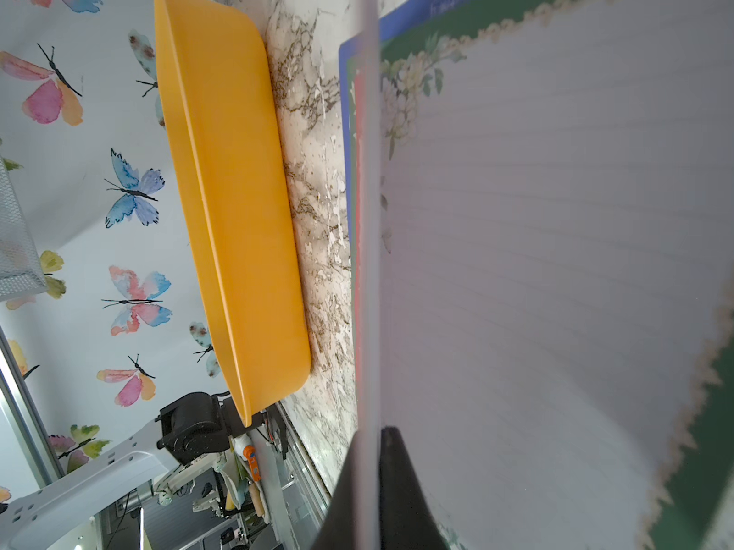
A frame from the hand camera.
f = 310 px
(1) The surface at (288,282) vs the green-bordered sheet near (592,239), which is nearer the lens? Use a full sentence.
Solution: From the camera's viewpoint, the closer of the surface at (288,282) and the green-bordered sheet near (592,239) is the green-bordered sheet near (592,239).
(2) For this photo, is the surface at (725,206) or the surface at (48,250) closer to the camera? Use a full sentence.
Solution: For the surface at (725,206) versus the surface at (48,250), closer to the camera is the surface at (725,206).
(3) Estimate the real-world distance between the green-bordered sheet near (592,239) and the surface at (288,282). Use a full sentence.
Solution: A straight line from the green-bordered sheet near (592,239) to the surface at (288,282) would be 23.6 cm long.
(4) What is the Euclidean distance between the surface at (400,118) and the surface at (426,358)? Use a full sentence.
Solution: The real-world distance between the surface at (400,118) and the surface at (426,358) is approximately 11.0 cm.
(5) Tell me the distance from the viewpoint to the surface at (443,243). Use a full sentence.
Solution: The range from the camera to the surface at (443,243) is 13.5 cm.
